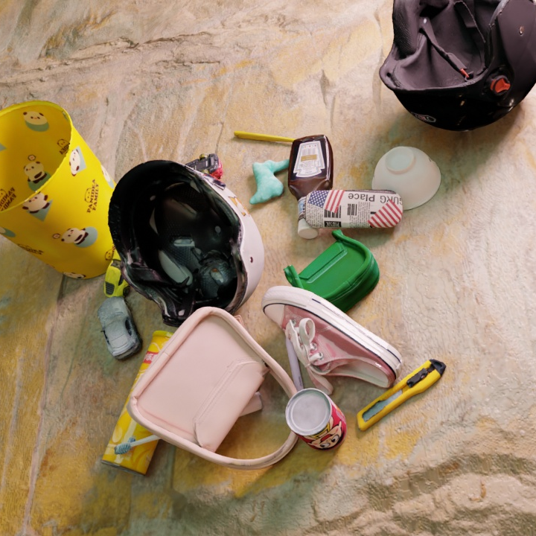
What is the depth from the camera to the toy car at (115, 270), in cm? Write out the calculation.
Edges: (114, 249), (110, 297)
Actual size across the line of sight ≈ 8.6 cm
Apparent size = √((114 − 110)² + (297 − 249)²) = 48 px
Focal length ≈ 680 px
Depth = focal length × actual size / apparent size = 680 × 8.6 / 48 = 121.8 cm
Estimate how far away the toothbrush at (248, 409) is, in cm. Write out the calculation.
Edges: (113, 452), (261, 400)
Actual size across the line of sight ≈ 22.9 cm
Apparent size = √((261 − 113)² + (452 − 400)²) = 157 px
Depth = focal length × actual size / apparent size = 680 × 22.9 / 157 = 99.2 cm
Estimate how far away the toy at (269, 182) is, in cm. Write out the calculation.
Edges: (266, 160), (266, 201)
Actual size across the line of sight ≈ 7.4 cm
Apparent size = 201 − 160 = 41 px
Depth = focal length × actual size / apparent size = 680 × 7.4 / 41 = 122.7 cm
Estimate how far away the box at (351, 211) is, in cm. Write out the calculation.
Edges: (299, 209), (403, 209)
Actual size across the line of sight ≈ 17.0 cm
Apparent size = 403 − 299 = 104 px
Depth = focal length × actual size / apparent size = 680 × 17.0 / 104 = 111.2 cm
